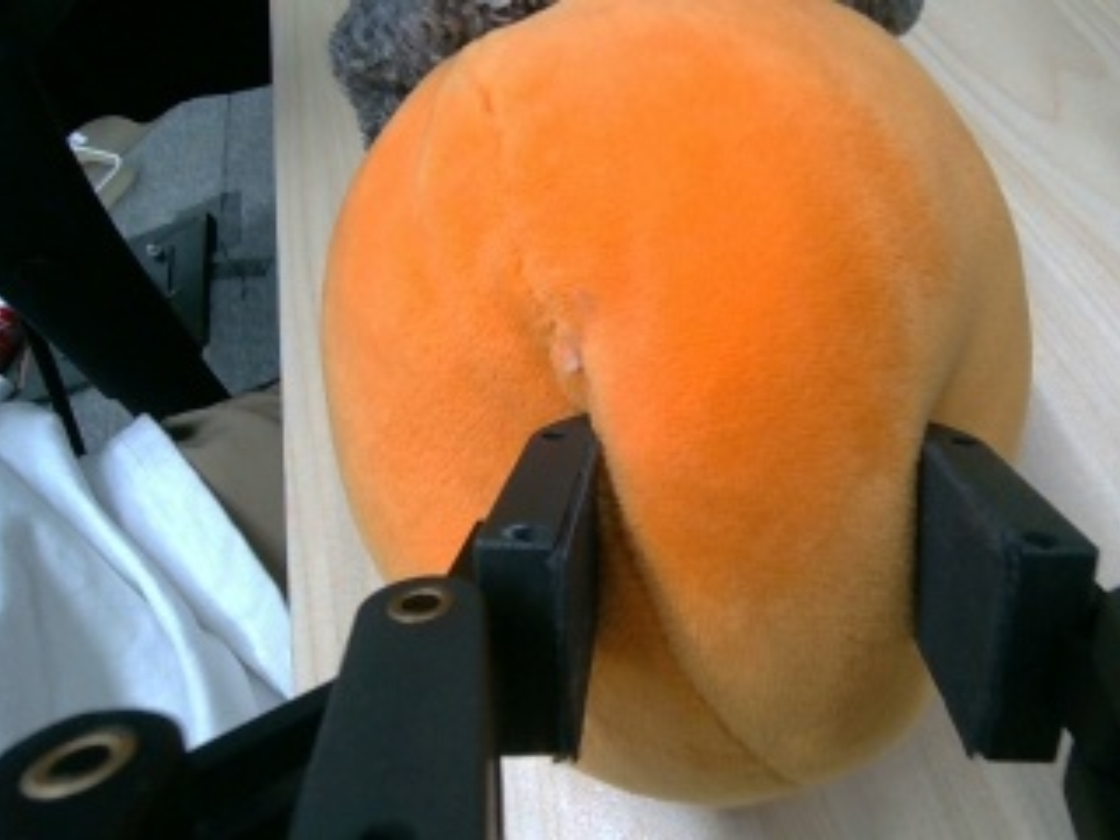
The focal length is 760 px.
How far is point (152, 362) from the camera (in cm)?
45.4
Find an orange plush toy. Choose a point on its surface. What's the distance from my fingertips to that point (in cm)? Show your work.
Where the fingertips would meet: pixel (735, 463), depth ≈ 11.2 cm
Orange plush toy: pixel (677, 236), depth ≈ 8.8 cm
Ahead = object depth − fingertip depth = 8.8 − 11.2 = -2.4 cm
Right of the fingertips ≈ -0.9 cm
Down from the fingertips ≈ -2.8 cm
Total distance = √(ahead² + right² + down²) = √((-2.4)² + (-0.9)² + (-2.8)²) = 3.8 cm
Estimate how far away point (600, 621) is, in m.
0.091
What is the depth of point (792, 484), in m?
0.087
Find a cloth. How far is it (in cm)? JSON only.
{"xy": [106, 593], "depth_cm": 25.6}
